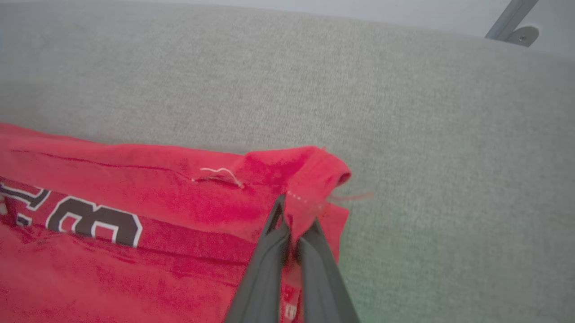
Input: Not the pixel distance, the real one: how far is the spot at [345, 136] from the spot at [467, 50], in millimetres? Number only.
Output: 166
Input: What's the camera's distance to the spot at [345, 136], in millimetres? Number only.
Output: 178
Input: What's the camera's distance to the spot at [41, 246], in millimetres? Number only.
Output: 150
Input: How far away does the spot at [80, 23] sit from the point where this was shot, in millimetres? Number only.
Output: 286
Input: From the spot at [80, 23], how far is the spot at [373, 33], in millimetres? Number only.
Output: 381
